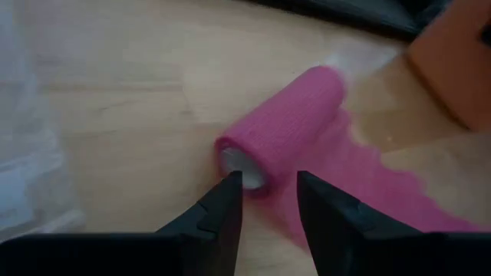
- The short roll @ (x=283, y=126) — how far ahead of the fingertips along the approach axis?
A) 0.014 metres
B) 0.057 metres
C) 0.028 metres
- C)
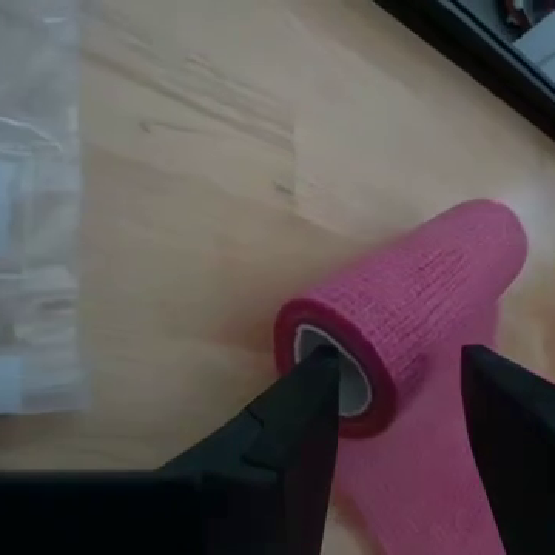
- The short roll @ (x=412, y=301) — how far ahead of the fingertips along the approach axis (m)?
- 0.018 metres
